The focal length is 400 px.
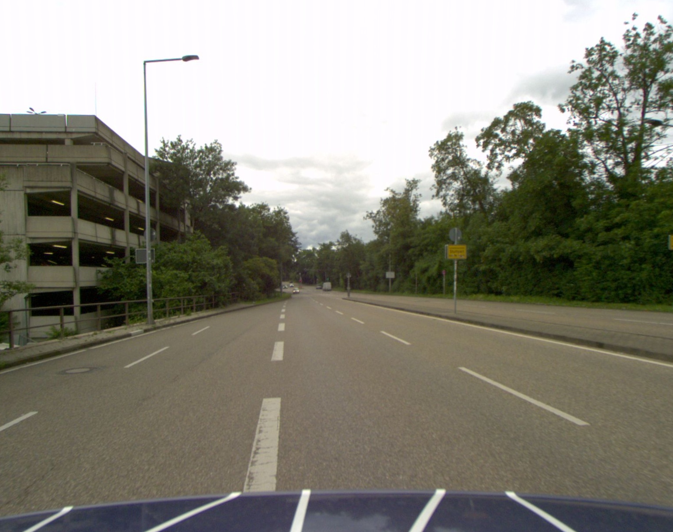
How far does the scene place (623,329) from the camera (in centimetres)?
1222

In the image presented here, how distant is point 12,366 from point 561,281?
26.5m

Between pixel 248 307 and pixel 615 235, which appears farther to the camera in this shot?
pixel 248 307

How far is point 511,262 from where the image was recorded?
30.1 m

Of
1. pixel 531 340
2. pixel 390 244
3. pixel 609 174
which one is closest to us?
pixel 531 340

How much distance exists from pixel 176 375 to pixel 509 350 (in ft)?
24.3

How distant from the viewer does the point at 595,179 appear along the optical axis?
27.2 m

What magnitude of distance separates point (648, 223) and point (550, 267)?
755 cm

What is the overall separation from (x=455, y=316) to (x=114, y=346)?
12.9 meters

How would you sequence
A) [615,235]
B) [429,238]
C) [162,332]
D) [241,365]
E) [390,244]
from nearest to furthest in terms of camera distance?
[241,365] < [162,332] < [615,235] < [429,238] < [390,244]

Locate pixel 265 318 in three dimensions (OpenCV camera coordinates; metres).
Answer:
(-3.95, 2.89, 21.42)

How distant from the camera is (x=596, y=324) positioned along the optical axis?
13678 millimetres

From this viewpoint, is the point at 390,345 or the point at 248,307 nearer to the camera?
the point at 390,345

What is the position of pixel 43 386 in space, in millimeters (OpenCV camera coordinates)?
(-5472, 2250, 6873)

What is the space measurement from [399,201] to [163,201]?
3604 cm

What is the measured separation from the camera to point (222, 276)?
31.0 m

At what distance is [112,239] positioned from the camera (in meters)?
26.7

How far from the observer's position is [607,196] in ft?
75.9

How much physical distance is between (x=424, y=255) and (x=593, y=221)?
93.1 ft

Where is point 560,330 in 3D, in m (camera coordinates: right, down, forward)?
(6.29, 1.87, 11.74)

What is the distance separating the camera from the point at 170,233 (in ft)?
153

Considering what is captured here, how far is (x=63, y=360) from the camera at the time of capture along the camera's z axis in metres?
9.74

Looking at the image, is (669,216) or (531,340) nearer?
(531,340)
